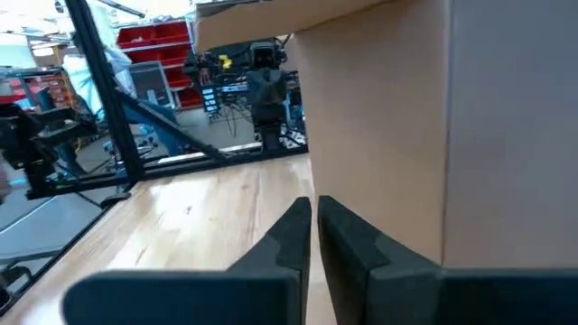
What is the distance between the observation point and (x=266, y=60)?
587mm

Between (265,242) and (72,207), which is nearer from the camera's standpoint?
(265,242)

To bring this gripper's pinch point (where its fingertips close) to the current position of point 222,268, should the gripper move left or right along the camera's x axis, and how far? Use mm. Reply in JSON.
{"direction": "left", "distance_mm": 95}

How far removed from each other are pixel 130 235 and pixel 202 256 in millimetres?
169

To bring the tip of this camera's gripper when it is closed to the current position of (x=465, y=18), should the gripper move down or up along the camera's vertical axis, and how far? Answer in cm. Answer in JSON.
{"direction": "up", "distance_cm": 8.7}

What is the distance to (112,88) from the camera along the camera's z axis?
2.181 feet

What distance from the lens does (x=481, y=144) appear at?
0.163 m

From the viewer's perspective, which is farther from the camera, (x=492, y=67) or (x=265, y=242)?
(x=492, y=67)

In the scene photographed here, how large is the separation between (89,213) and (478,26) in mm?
697

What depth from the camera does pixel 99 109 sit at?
2.242ft

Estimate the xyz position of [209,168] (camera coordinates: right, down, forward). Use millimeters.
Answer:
(-209, 12, 763)

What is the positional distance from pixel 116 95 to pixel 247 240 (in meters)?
0.501

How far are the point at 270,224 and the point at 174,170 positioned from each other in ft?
1.345

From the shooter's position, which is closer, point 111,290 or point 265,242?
point 111,290

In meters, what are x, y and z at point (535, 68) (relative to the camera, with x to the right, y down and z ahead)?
(0.122, -0.048, 0.144)

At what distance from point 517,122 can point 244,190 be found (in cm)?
49.1

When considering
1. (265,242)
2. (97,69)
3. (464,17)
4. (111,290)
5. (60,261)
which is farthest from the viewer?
(97,69)

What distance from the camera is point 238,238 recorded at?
42.8 cm

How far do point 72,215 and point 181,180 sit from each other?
22.6 centimetres

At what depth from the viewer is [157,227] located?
498 millimetres

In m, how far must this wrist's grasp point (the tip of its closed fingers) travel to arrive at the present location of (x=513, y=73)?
0.126

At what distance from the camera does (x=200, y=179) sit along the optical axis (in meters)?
0.701

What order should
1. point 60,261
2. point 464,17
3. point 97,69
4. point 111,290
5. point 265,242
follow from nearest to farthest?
point 111,290 < point 265,242 < point 464,17 < point 60,261 < point 97,69

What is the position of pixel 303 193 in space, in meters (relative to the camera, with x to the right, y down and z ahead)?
(0.027, 0.055, 0.542)

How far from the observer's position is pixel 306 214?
88 mm

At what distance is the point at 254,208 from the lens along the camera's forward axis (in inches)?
20.15

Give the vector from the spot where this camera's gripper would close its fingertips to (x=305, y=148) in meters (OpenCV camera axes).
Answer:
(0.032, -0.058, 0.654)
